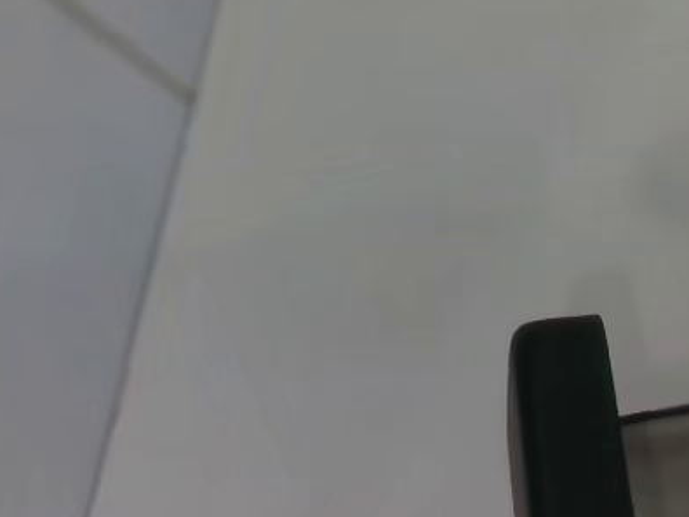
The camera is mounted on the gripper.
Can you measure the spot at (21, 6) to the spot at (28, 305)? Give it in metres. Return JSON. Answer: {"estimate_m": 0.106}
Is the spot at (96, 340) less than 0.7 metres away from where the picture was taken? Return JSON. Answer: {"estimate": true}
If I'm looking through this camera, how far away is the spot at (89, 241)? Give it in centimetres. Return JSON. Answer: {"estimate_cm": 38.6}
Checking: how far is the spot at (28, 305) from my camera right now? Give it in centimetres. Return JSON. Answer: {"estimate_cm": 36.3}
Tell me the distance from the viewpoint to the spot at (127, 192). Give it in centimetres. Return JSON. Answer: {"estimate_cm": 40.3}
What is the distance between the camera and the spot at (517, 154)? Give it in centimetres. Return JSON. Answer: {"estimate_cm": 34.5}
